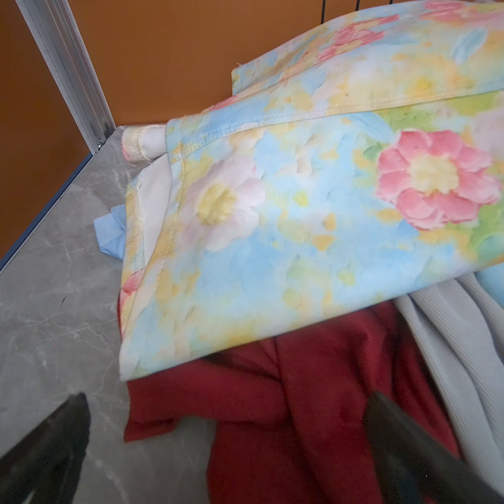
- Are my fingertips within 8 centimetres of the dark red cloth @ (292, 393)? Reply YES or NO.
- YES
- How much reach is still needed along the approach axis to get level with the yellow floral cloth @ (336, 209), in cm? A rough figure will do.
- about 5 centimetres
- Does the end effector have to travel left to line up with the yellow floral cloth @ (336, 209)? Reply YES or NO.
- NO
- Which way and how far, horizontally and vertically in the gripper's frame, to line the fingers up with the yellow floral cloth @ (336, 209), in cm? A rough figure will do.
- right: 5 centimetres / up: 5 centimetres
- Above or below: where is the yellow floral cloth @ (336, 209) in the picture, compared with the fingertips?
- above
